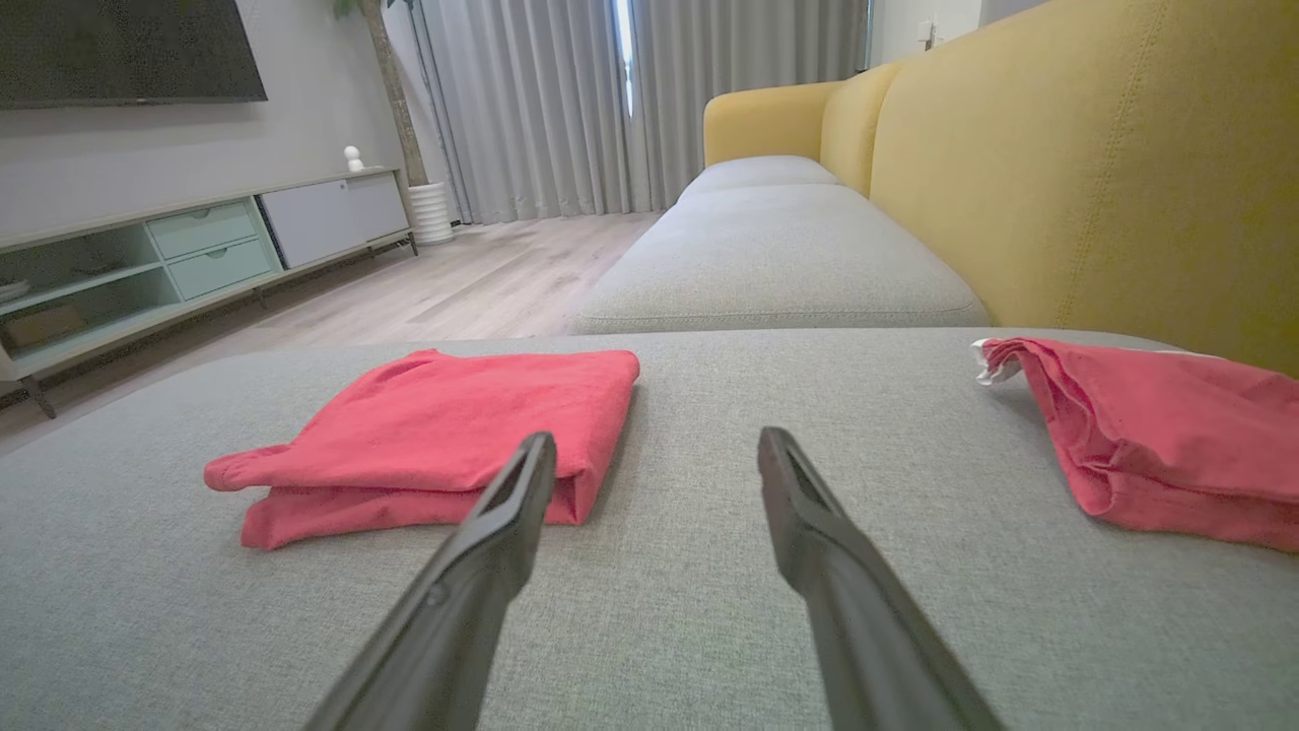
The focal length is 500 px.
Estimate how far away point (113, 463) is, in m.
0.351
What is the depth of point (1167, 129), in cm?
41.8
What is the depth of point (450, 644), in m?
0.063
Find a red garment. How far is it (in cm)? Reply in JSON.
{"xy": [390, 463], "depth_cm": 25.2}
